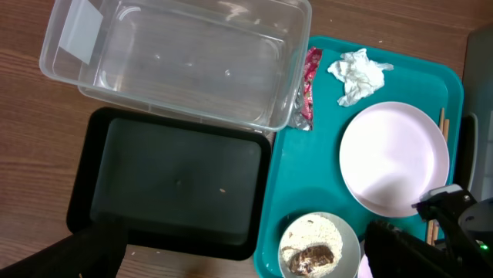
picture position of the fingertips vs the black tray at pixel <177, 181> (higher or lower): lower
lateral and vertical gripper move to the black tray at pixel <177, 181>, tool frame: 0.110 m to the left, 0.162 m down
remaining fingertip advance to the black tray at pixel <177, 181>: 0.255 m
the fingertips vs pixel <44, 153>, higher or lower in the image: lower
